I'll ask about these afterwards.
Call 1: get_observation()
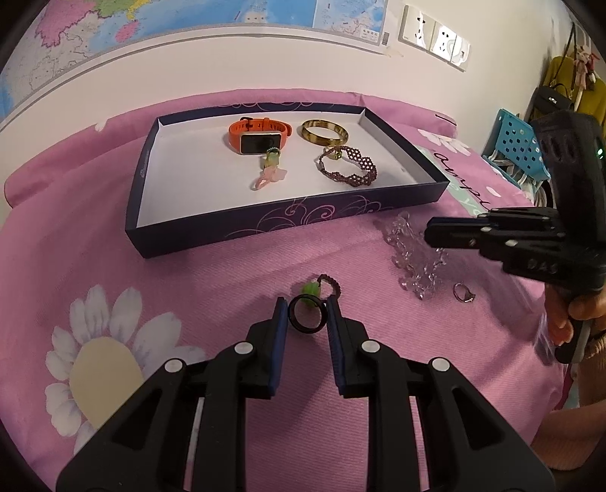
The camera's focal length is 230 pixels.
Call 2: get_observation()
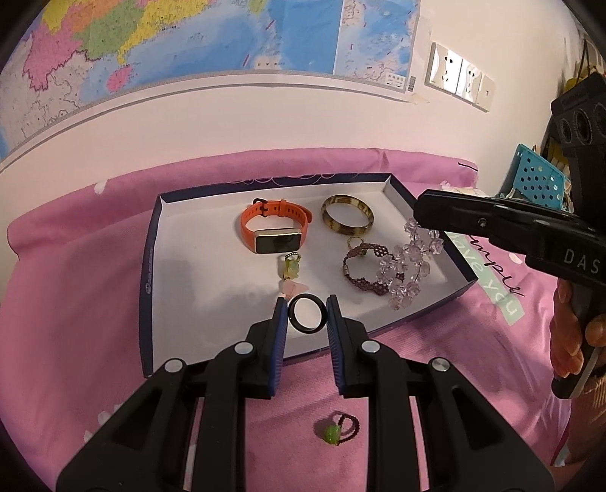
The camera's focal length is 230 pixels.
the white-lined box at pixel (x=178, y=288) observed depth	17.6 cm.
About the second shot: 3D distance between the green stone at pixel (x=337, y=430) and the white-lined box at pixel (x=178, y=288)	16.5 cm.
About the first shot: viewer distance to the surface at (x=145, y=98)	23.0 cm.
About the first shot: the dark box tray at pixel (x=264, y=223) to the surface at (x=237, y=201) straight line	4.0 cm.
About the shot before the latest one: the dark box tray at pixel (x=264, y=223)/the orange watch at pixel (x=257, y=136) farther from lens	The orange watch.
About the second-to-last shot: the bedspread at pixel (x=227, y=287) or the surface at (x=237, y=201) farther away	The surface at (x=237, y=201).
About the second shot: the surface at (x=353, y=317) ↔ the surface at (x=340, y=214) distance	12.6 cm.
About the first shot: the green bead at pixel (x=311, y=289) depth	13.4 cm.
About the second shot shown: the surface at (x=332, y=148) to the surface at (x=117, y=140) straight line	31.1 cm.
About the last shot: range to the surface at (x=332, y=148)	33.1 cm.
